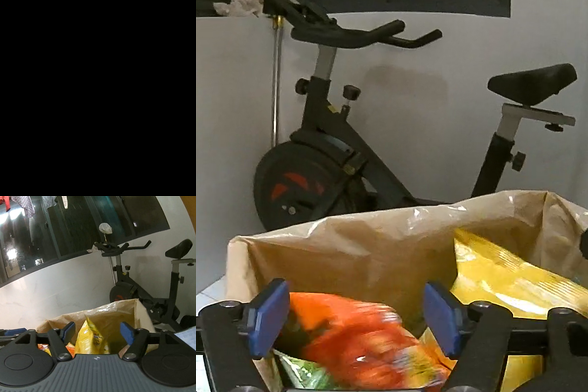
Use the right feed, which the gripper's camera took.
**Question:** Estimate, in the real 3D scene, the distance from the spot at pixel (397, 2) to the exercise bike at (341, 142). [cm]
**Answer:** It's about 64.0cm.

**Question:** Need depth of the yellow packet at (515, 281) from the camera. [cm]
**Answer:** I'd say 22.9cm.

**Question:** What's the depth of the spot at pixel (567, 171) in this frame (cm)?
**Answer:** Roughly 113.3cm.

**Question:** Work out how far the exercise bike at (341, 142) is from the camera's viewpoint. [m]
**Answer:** It's about 1.165m away.

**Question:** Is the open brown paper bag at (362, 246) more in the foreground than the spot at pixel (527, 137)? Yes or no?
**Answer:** Yes

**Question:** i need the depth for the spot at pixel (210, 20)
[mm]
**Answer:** Maybe 1091mm.

